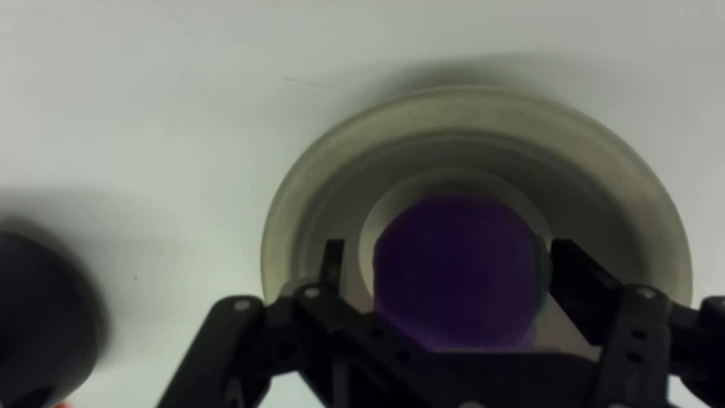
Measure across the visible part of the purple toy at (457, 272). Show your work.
Actual span ≈ 6.3 cm
Endpoints: (374, 272), (549, 272)
Span in pixels = 549 − 374 = 175 px
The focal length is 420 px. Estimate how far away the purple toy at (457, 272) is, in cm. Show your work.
Depth = focal length × actual span ÷ span in pixels = 420 × 6.3 ÷ 175 = 15.1 cm
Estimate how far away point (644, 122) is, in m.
0.161
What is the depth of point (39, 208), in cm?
23.7
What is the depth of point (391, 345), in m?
0.089
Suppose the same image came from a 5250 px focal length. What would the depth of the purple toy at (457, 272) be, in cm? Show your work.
Depth = focal length × actual span ÷ span in pixels = 5250 × 6.3 ÷ 175 = 189.0 cm
